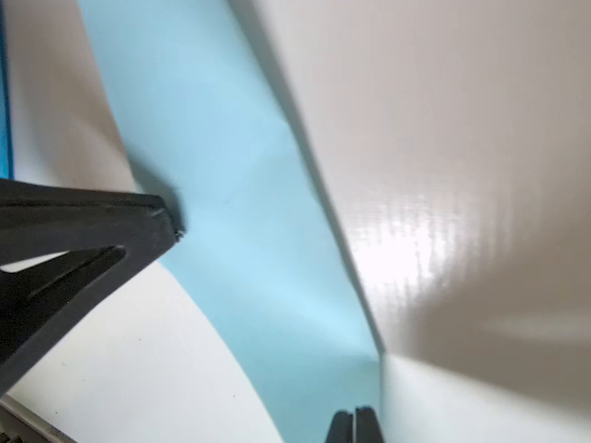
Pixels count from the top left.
Which is closer: the spot at x=62, y=306, the paper at x=221, y=147? -> paper at x=221, y=147
From where the camera sits, does the spot at x=560, y=25 lie nearer than the spot at x=109, y=397? Write 1 for yes and 0 for no. -> 1
What's the distance to the spot at x=91, y=224 from the camera position? [centimeters] -> 11.5
is the spot at x=300, y=426 closer than 7 cm to the camera
Write 1 for yes and 0 for no. -> 0
Which would the camera see as farther away: the spot at x=545, y=195 or the spot at x=58, y=131? -> spot at x=58, y=131
Next, the distance between the paper at x=221, y=147 and the spot at x=545, y=195. [centimeters] -> 7.9
If I drew a straight line from the spot at x=560, y=25 to the spot at x=62, y=306, how long would it be? [centimeters] -> 14.9
